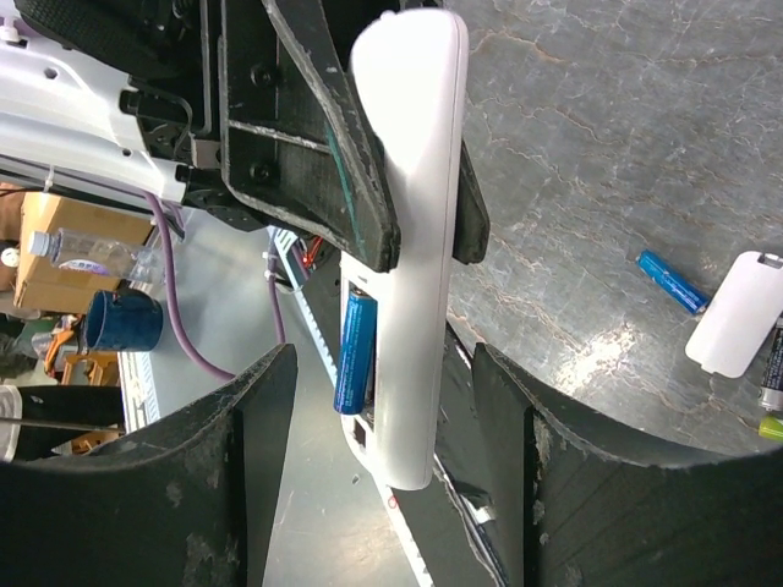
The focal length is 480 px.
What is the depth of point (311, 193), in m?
0.141
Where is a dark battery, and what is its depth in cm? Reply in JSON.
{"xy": [771, 368], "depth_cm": 21.8}
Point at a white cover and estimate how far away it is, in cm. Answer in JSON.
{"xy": [734, 312], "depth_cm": 23.4}
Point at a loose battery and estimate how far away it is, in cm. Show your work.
Location: (672, 281)
Endpoints: (640, 254), (703, 309)
Apparent size = √((703 − 640)² + (309 − 254)²) = 84 px
True size ≈ 4.3 cm
Depth = focal length × true size ÷ apparent size = 480 × 4.3 ÷ 84 = 24.6 cm
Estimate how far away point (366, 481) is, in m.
0.389
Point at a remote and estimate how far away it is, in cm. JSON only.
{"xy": [415, 220], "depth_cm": 12.2}
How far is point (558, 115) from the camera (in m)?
0.324
